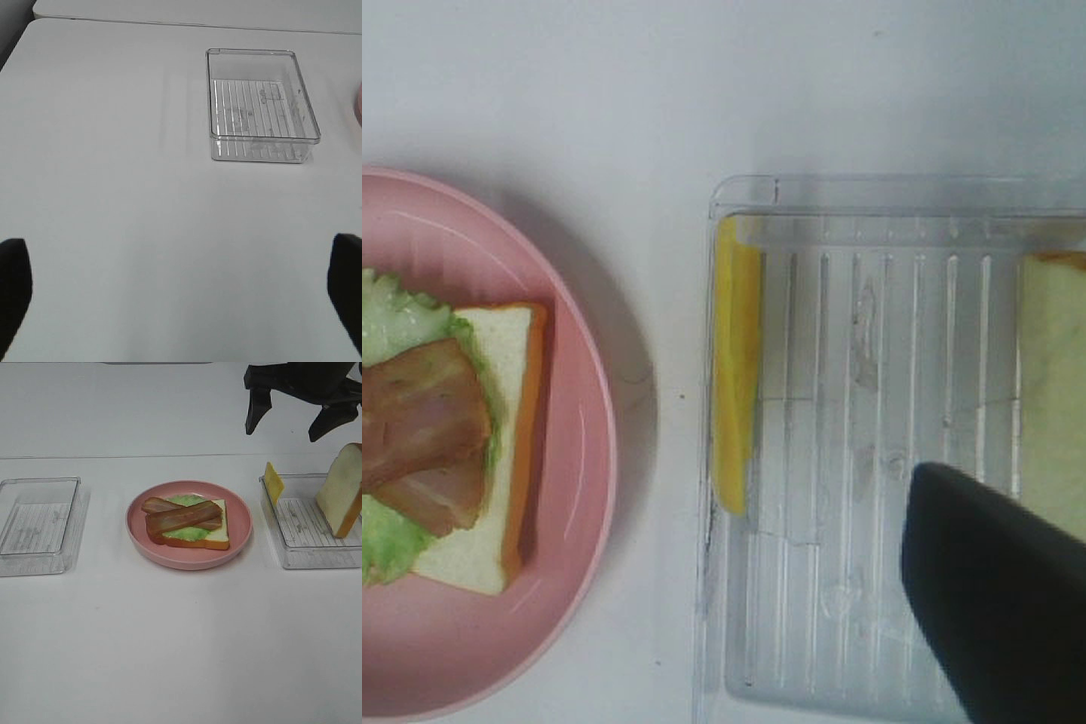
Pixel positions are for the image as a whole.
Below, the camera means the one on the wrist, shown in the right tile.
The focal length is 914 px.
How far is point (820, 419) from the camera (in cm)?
30.2
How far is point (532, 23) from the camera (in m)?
0.331
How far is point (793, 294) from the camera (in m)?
0.306
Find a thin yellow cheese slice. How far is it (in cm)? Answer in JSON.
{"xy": [738, 363], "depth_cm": 30.1}
